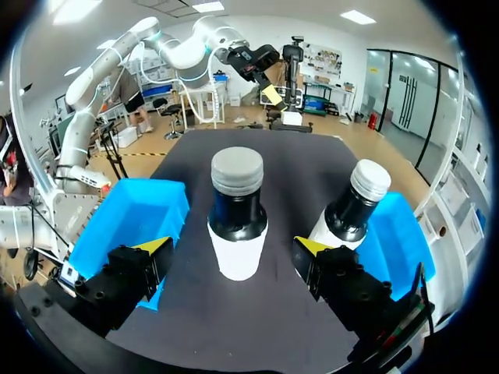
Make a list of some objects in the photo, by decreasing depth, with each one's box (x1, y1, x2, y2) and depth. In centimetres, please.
1. white storage bin: [229, 96, 241, 107]; 360.2 cm
2. white workbench: [304, 79, 356, 115]; 349.7 cm
3. blue plastic bin: [143, 84, 172, 97]; 336.8 cm
4. white storage bin: [147, 71, 160, 81]; 318.3 cm
5. white storage bin: [157, 66, 170, 80]; 316.7 cm
6. pegboard: [301, 42, 342, 83]; 292.7 cm
7. white storage bin: [143, 58, 154, 70]; 292.6 cm
8. red fire extinguisher: [368, 113, 377, 129]; 283.6 cm
9. blue plastic bin: [214, 74, 228, 82]; 256.7 cm
10. white storage bin: [113, 127, 137, 148]; 216.8 cm
11. black office chair: [153, 98, 183, 139]; 215.2 cm
12. blue plastic bin: [69, 178, 189, 310]; 31.2 cm
13. black bottle: [208, 147, 268, 280]; 13.9 cm
14. black bottle: [310, 160, 391, 249]; 13.9 cm

